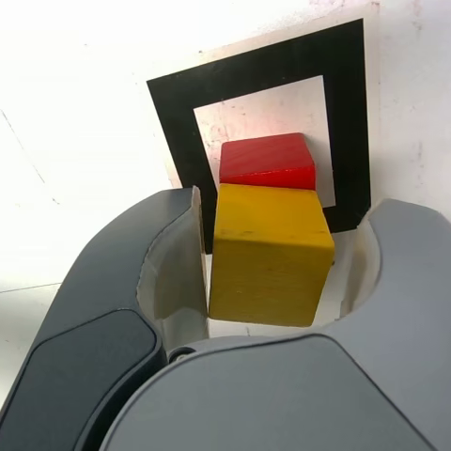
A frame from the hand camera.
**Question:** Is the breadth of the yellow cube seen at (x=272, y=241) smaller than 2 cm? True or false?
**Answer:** false

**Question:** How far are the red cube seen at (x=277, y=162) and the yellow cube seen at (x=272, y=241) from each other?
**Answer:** Around 2.0 in, point to point.

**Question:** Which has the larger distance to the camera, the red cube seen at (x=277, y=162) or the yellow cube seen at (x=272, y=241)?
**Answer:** That's the red cube.

